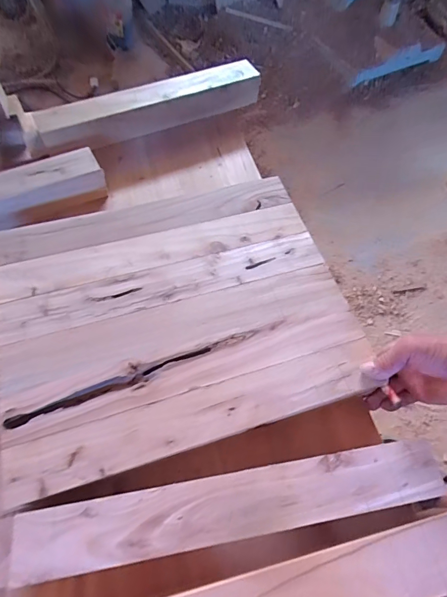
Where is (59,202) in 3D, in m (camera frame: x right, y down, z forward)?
(-0.262, -0.153, 0.594)

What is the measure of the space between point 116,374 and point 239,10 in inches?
69.67

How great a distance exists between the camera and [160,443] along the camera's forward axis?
0.40 meters

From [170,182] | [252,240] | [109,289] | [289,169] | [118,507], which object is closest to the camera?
[118,507]

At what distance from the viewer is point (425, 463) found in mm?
399

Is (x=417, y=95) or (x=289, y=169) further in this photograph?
(x=417, y=95)

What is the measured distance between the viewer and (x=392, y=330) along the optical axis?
121.1cm

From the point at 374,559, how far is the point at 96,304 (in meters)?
0.41

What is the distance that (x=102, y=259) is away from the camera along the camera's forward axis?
505 millimetres

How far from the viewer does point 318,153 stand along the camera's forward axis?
4.926 ft

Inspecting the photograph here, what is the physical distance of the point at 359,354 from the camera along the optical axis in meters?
0.46

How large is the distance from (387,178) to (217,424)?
4.679ft

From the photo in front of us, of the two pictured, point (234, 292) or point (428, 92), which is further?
point (428, 92)

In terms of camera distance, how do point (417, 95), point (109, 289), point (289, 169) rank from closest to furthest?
point (109, 289), point (289, 169), point (417, 95)

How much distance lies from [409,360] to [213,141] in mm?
548

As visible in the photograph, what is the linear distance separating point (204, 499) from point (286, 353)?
185 mm

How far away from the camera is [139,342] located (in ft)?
1.47

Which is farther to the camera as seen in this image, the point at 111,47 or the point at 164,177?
the point at 111,47

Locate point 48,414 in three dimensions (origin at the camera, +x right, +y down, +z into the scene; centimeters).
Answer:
(-19.2, 12.7, 40.7)

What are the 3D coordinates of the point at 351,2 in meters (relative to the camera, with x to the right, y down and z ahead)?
(0.501, -1.160, 1.457)

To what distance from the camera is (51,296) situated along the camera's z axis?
475 mm

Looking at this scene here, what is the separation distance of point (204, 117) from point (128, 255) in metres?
0.37

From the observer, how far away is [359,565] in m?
0.36
